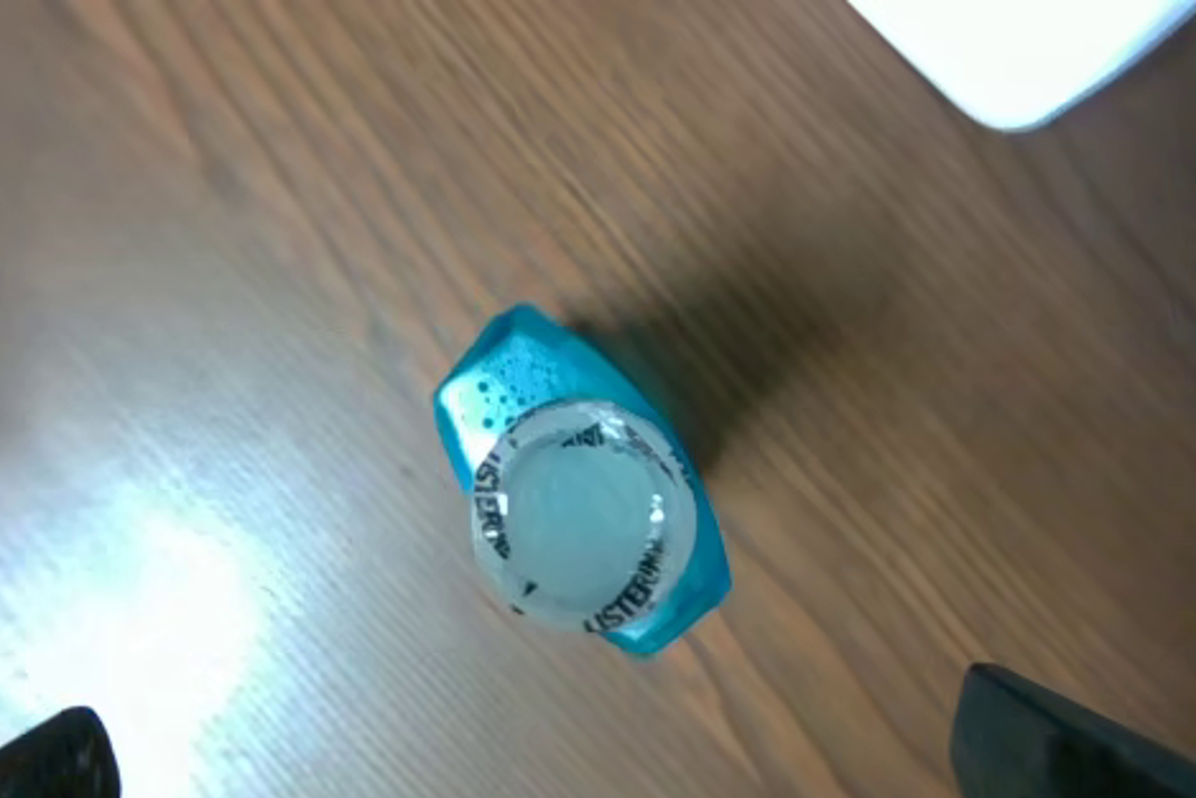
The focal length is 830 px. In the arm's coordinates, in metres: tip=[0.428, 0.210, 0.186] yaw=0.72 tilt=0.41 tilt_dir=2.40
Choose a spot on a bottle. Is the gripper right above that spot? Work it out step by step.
Bottle: pixel (598, 544)
Going straight down, the gripper lands at: (534, 544)
Error right in the picture ≈ 0.011 m
Error up in the picture ≈ 0.023 m
Picture right, in the arm's axes = (cos(yaw), sin(yaw)) = (cos(0.72), sin(0.72)) = (0.752, 0.659)
Picture up, in the arm's axes = (-sin(yaw), cos(yaw)) = (-0.659, 0.752)
Move = error right × picture right + error up × picture up = 0.011 × (0.752, 0.659) + 0.023 × (-0.659, 0.752) = (-0.007, 0.025) m
New position = tip + move = (0.428, 0.210) + (-0.007, 0.025) = (0.421, 0.235) m
Distance to move = √((-0.007)² + 0.025²) = 0.026 m
Lined up (within 0.02 m)? 0.026 ≥ 0.02, so no
